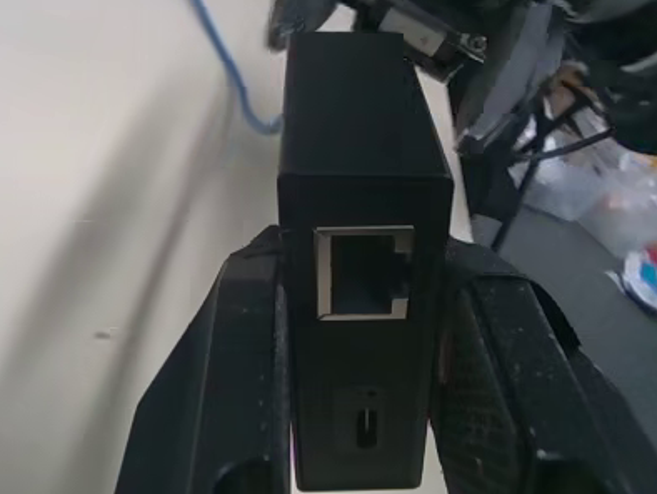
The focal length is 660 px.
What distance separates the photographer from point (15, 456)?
0.570 feet

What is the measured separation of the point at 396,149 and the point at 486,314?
2.2cm

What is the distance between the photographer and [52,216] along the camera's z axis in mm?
237

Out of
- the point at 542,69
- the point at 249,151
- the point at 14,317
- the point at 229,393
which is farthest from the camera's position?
the point at 249,151

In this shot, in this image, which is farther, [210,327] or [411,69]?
[411,69]

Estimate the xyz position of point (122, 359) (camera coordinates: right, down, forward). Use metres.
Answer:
(-0.066, 0.036, 0.211)

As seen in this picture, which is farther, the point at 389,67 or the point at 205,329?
the point at 389,67

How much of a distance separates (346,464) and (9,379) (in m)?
0.132

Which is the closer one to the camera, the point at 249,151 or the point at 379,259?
the point at 379,259

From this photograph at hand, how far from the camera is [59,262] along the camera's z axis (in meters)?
0.224

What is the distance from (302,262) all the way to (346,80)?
3.2cm

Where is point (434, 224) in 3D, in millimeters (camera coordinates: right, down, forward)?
(12, -3, 78)

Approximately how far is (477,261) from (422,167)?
0.050 ft

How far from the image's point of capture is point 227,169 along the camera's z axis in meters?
0.315

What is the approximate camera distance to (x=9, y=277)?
210 mm

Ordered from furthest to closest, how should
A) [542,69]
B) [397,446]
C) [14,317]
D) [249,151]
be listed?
[249,151] → [14,317] → [542,69] → [397,446]

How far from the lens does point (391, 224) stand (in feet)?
0.254

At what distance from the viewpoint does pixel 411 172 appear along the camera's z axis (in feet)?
0.247

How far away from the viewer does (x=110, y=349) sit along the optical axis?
21.1cm

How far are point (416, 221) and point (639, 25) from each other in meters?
0.252

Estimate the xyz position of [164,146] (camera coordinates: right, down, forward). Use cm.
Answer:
(-7.7, -4.7, 30.4)

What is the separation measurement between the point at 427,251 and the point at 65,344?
159 mm

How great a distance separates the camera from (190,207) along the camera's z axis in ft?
0.923
